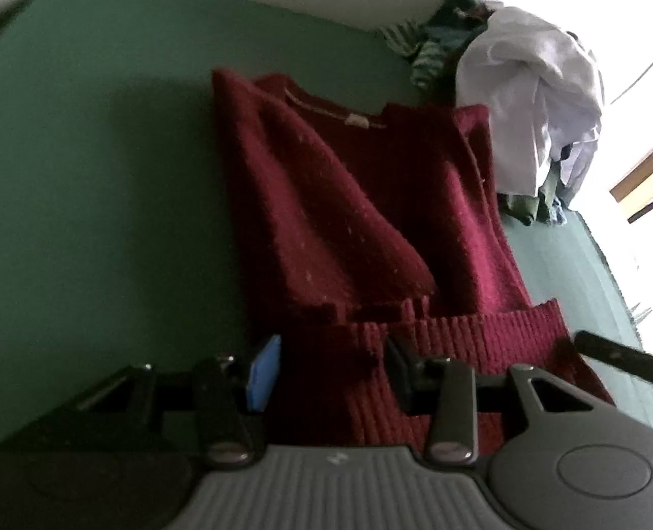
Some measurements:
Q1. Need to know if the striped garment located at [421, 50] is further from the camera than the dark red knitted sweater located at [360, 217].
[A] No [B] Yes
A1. B

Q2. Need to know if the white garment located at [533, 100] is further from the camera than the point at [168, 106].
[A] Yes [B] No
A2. A

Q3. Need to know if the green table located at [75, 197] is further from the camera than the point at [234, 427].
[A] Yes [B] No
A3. A

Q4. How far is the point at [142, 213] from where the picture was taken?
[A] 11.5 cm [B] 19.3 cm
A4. B

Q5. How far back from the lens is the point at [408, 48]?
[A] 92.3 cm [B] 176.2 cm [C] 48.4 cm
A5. C

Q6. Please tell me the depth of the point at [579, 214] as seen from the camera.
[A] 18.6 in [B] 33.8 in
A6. A

